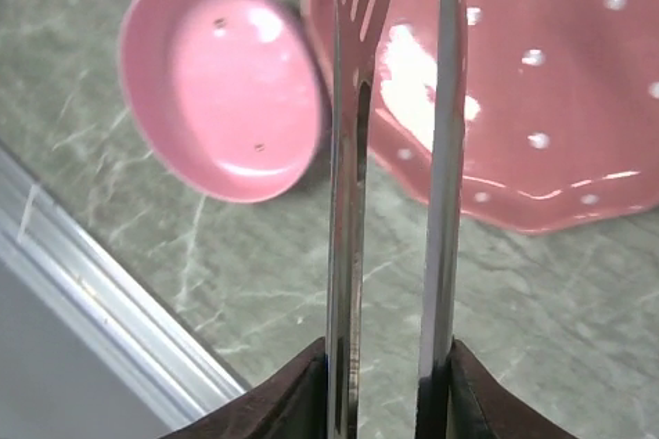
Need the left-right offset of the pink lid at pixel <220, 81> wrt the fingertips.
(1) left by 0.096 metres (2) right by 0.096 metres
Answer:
1
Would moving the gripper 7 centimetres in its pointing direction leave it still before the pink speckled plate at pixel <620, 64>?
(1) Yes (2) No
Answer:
1
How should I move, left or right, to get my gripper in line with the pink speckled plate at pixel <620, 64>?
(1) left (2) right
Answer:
2
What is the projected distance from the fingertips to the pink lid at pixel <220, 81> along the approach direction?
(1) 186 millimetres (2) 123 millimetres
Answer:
1
